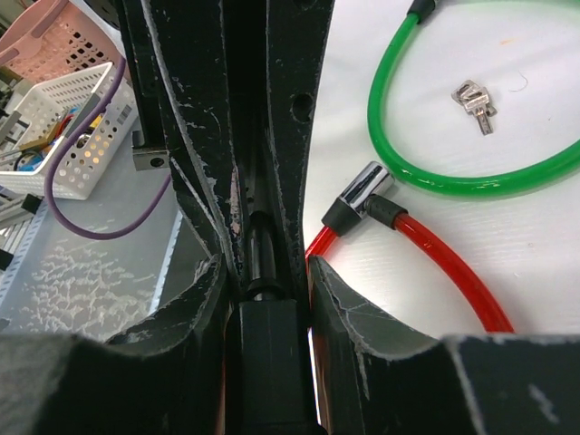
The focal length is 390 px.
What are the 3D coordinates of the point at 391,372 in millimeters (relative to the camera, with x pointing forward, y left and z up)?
(46, -12, -18)

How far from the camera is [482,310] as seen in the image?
0.216m

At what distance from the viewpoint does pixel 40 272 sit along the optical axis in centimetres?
53.9

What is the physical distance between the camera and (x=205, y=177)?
4.84 inches

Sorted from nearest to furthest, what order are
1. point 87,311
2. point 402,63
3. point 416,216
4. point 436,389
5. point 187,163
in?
point 436,389 < point 187,163 < point 416,216 < point 402,63 < point 87,311

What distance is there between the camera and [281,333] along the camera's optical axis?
4.15 inches

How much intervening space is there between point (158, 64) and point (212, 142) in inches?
1.06

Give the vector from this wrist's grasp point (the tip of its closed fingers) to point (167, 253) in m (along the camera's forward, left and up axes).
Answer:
(0.255, 0.122, -0.020)

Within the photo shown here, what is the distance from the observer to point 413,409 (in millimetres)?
47

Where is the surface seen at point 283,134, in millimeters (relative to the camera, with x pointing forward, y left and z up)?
(126, 2, 27)

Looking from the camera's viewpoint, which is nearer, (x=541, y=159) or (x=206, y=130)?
(x=206, y=130)

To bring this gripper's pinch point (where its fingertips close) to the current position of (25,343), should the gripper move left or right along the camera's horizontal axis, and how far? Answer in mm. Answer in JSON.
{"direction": "left", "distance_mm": 17}

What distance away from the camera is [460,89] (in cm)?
31.2

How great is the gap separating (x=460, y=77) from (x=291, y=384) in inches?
12.09

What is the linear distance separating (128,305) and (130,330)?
34.8 centimetres

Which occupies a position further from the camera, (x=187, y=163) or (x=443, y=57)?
(x=443, y=57)

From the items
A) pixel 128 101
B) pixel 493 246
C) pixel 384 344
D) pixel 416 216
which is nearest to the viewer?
pixel 384 344

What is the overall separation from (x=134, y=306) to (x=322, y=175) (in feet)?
0.746

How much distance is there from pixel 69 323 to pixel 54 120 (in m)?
0.502

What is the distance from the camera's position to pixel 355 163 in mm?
336

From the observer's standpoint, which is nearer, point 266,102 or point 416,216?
point 266,102

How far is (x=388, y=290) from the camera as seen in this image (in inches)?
10.31

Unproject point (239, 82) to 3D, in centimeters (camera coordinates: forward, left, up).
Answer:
(12.3, 1.6, 4.2)

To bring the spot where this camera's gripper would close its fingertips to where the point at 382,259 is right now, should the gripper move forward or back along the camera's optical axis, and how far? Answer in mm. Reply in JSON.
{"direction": "forward", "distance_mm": 126}

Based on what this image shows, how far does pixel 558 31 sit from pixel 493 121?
88 mm

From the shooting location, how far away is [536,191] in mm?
244

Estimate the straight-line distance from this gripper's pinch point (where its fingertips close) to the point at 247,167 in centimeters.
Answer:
3.9
